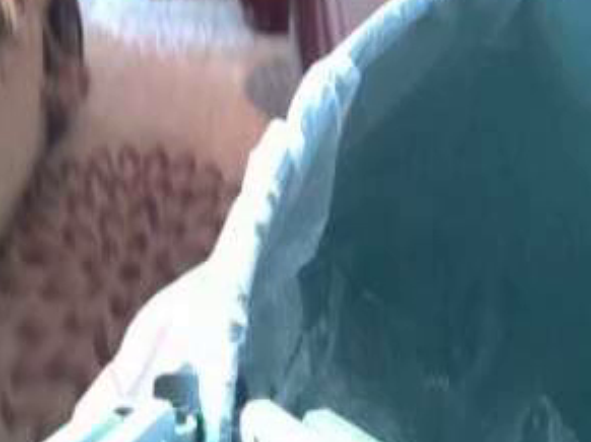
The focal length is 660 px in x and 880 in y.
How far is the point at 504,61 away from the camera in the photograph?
229mm

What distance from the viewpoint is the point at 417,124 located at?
9.14 inches

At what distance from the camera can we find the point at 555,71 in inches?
9.13

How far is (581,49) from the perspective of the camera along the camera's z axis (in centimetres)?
22.8

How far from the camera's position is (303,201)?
0.626ft

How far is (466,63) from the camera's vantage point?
0.225 metres

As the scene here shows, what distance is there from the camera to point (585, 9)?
222mm

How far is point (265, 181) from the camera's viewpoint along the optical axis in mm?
177

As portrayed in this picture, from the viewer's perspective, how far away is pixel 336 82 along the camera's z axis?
192 millimetres
